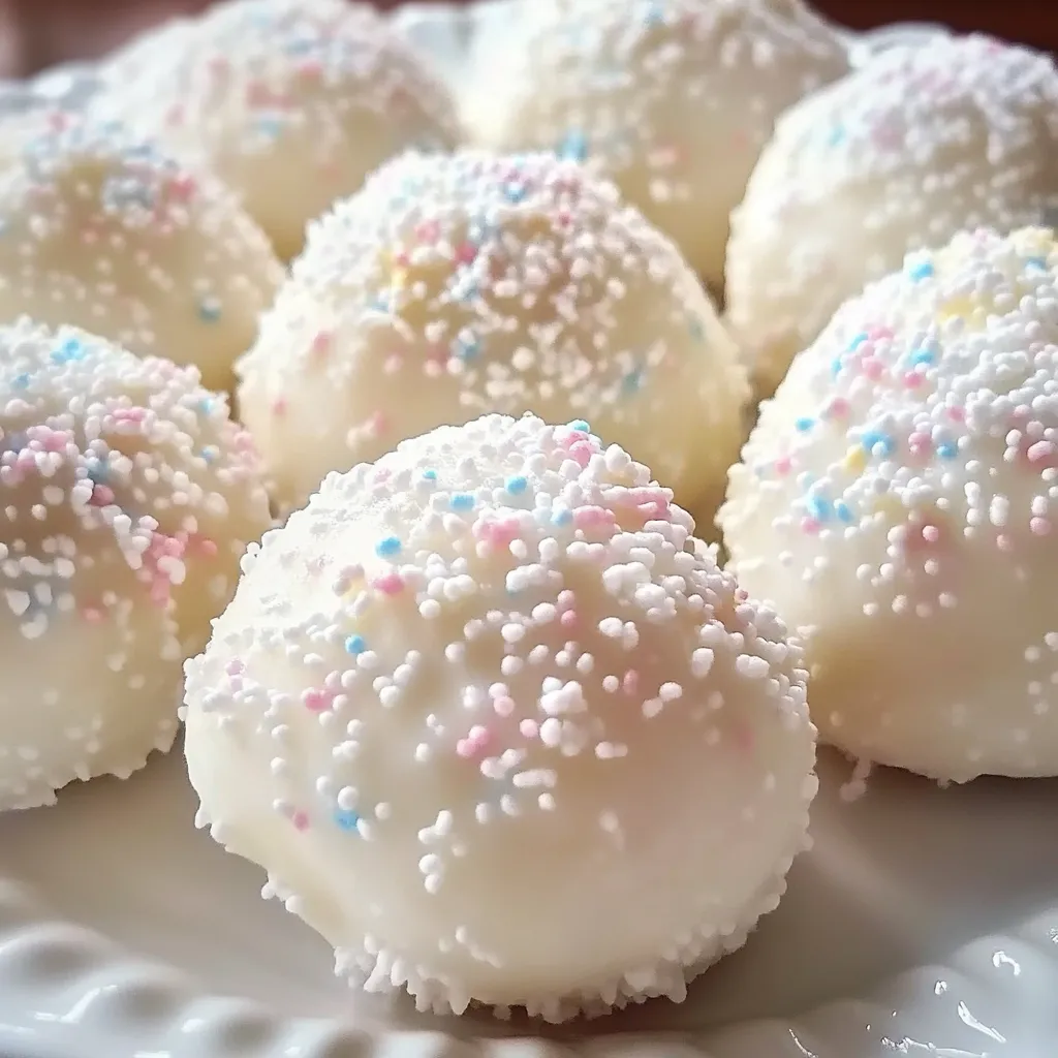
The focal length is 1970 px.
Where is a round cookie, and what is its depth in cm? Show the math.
Pixel: (502, 728)
Edge pixels: (245, 567), (778, 893)
Apparent size = √((778 - 245)² + (893 - 567)²) = 625 px
True size ≈ 3.9 cm
Distance = focal length × true size / apparent size = 1970 × 3.9 / 625 = 12.3 cm
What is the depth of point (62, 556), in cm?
13.9
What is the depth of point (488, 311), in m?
0.155
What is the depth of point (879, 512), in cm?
13.7
